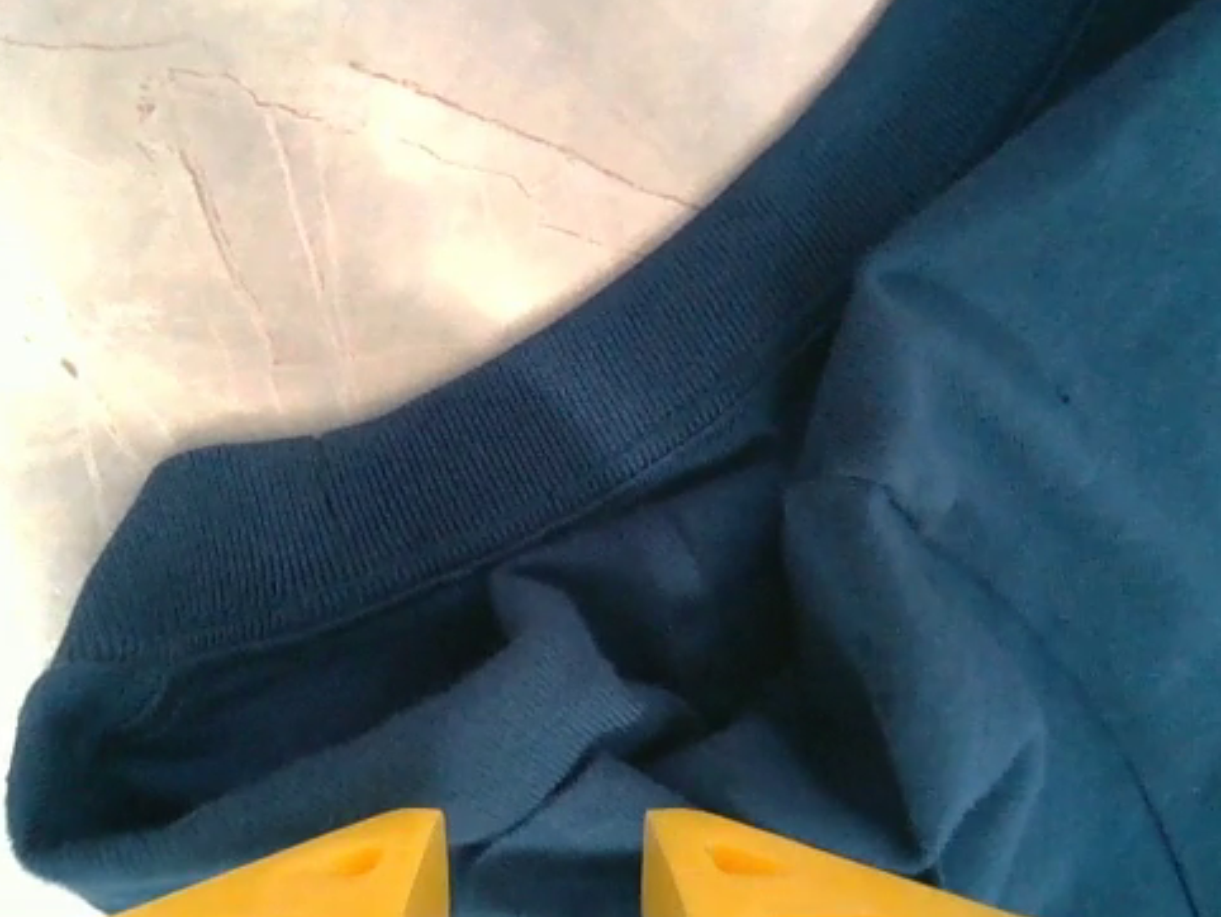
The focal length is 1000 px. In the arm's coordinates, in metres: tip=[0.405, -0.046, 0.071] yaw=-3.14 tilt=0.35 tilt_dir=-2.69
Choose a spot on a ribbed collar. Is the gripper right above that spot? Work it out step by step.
Ribbed collar: at (505, 447)
Going straight down, the gripper lands at: (512, 797)
Offset right in the picture ≈ 0.008 m
Offset up in the picture ≈ 0.029 m
Picture right, in the arm's axes = (cos(yaw), sin(yaw)) = (cos(-3.14), sin(-3.14)) = (-1.000, -0.002)
Picture up, in the arm's axes = (-sin(yaw), cos(yaw)) = (0.002, -1.000)
Move = offset right × picture right + offset up × picture up = 0.008 × (-1.000, -0.002) + 0.029 × (0.002, -1.000) = (-0.008, -0.029) m
New position = tip + move = (0.405, -0.046) + (-0.008, -0.029) = (0.397, -0.075) m
Length of the move = √((-0.008)² + (-0.029)²) = 0.030 m
Lined up (within 0.02 m)? 0.030 ≥ 0.02, so no
